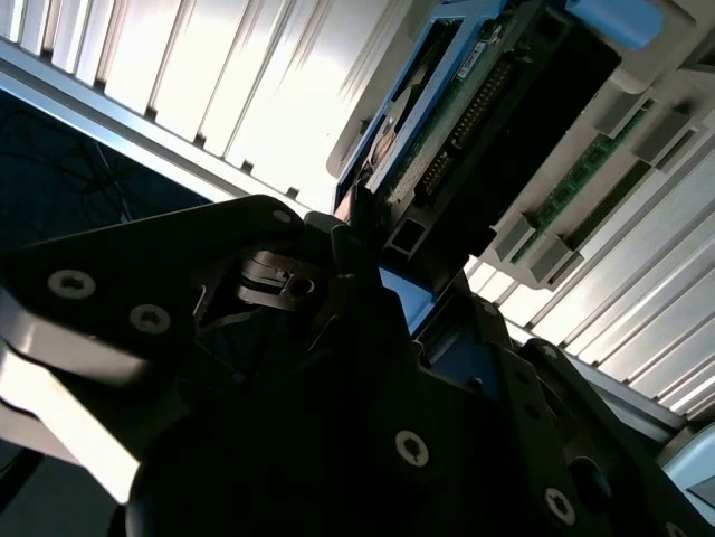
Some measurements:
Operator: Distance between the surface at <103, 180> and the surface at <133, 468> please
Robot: 138.9 centimetres
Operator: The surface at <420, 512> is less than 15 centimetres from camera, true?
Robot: yes
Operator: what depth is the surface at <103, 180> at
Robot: 123.9 centimetres
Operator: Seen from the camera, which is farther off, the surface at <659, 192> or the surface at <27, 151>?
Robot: the surface at <27, 151>
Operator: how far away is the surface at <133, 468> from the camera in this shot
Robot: 6.1 centimetres
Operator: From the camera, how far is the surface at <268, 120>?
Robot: 32.4 centimetres
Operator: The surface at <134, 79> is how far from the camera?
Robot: 31.6 centimetres
